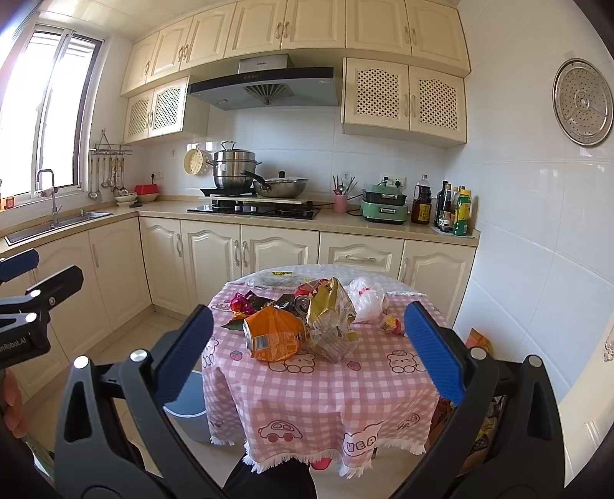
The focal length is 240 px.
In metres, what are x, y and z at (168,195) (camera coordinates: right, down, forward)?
(-1.258, -0.374, 1.842)

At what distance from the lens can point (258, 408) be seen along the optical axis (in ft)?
0.902

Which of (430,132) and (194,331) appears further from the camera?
(430,132)

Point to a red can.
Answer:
[307, 290]

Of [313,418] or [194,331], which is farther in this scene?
[313,418]

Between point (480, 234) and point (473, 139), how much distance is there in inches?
20.91

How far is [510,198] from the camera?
0.715 metres

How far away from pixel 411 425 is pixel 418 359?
0.129 m

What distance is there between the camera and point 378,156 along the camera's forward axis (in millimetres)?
1496

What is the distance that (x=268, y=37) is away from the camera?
1024mm

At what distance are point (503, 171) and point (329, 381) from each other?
1.068m

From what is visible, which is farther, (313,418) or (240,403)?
(240,403)

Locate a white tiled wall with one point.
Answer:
(537, 250)

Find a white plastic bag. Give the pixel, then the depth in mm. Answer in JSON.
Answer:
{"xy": [367, 298], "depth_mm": 484}

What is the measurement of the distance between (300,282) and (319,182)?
1102 millimetres

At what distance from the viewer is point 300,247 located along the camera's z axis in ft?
3.740

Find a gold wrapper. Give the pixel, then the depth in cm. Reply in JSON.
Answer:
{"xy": [330, 311], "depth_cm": 35.1}

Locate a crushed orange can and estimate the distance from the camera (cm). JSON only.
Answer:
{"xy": [274, 338], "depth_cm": 36.1}

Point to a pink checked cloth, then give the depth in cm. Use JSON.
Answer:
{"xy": [315, 388], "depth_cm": 30.1}

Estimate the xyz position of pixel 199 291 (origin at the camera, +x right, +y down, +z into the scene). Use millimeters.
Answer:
(-672, 334, 1326)

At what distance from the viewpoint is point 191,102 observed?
1.374m

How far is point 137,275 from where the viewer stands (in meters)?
1.314

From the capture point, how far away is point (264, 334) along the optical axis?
35.5 centimetres
